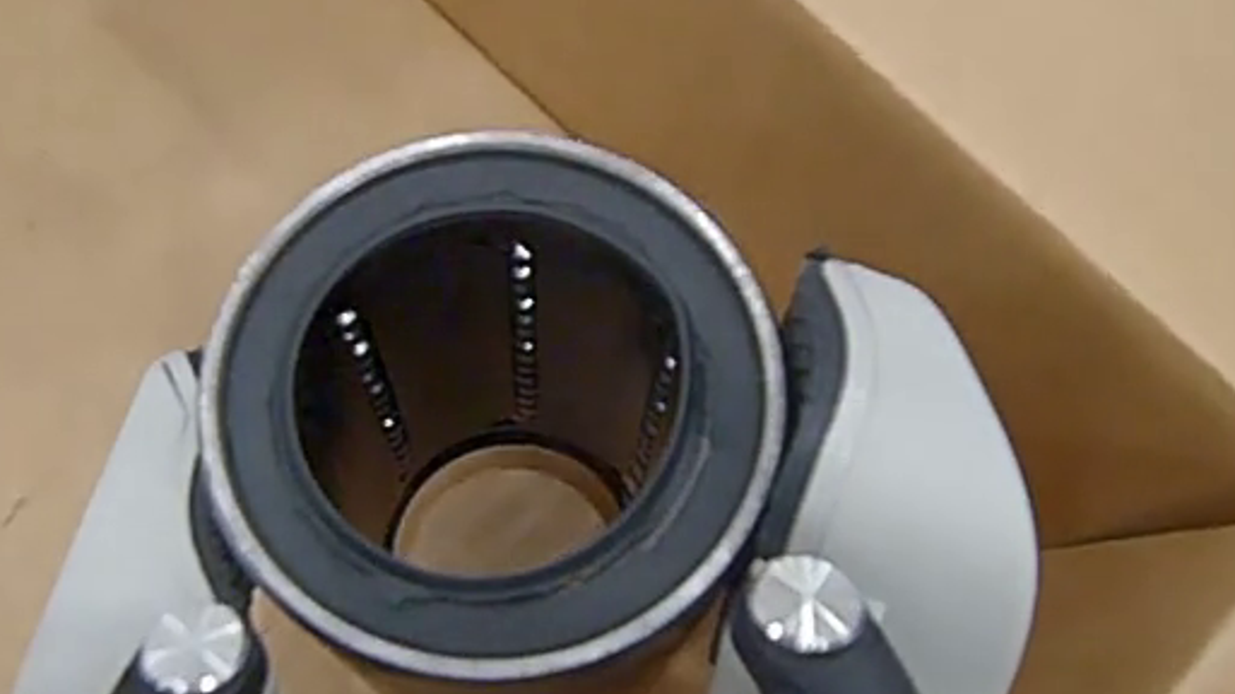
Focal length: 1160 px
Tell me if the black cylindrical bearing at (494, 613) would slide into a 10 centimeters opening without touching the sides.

Yes

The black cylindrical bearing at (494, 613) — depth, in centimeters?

9.7 centimeters

